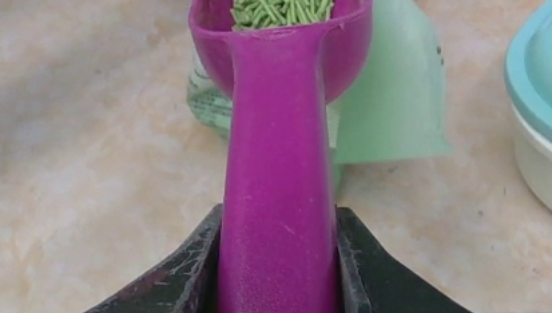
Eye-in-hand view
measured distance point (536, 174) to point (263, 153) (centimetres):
36
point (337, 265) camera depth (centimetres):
11
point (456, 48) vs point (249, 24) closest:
point (249, 24)
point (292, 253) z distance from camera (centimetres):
11
